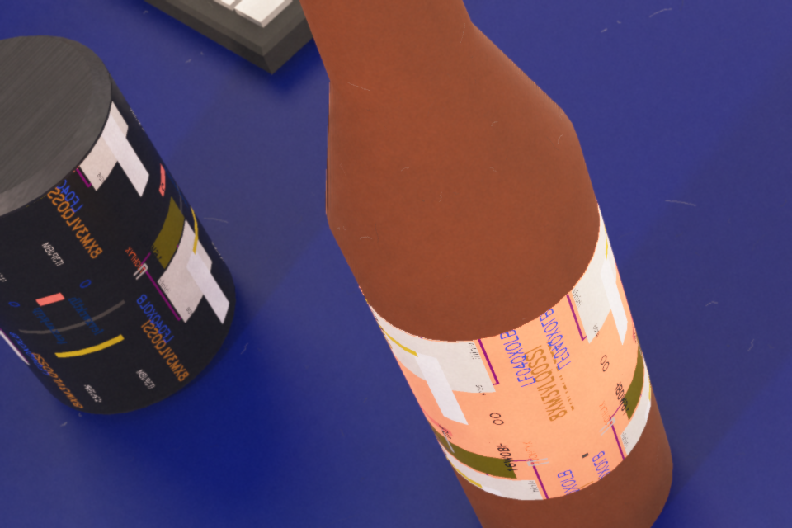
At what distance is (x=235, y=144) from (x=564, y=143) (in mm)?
260

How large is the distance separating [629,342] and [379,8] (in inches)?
5.32

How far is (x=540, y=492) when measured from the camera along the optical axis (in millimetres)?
414

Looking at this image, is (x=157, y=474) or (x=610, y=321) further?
(x=157, y=474)

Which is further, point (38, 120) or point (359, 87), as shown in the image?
point (38, 120)

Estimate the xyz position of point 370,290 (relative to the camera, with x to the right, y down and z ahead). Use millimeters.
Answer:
(-6, 6, 362)

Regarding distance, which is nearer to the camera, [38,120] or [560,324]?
[560,324]

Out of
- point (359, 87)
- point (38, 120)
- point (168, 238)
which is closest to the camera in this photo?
point (359, 87)

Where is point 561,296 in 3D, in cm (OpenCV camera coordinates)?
(3.7, 0.7, 36.0)

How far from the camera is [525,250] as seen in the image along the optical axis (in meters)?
0.343

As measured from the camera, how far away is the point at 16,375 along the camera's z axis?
552mm

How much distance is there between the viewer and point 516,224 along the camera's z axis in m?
0.339

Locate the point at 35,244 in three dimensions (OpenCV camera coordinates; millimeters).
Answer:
(-103, -6, 456)

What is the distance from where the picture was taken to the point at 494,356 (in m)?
0.366

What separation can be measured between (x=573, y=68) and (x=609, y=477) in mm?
192

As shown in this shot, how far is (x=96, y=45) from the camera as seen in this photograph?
25.52 inches

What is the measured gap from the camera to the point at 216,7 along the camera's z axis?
61.9 centimetres

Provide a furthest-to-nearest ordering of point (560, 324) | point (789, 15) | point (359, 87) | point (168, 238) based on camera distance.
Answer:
point (789, 15), point (168, 238), point (560, 324), point (359, 87)

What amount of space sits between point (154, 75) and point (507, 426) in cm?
29.0

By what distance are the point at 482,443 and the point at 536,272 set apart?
6.7cm

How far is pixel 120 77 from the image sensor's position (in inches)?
24.87

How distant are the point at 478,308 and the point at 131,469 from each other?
0.200 m

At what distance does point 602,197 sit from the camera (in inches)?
20.67
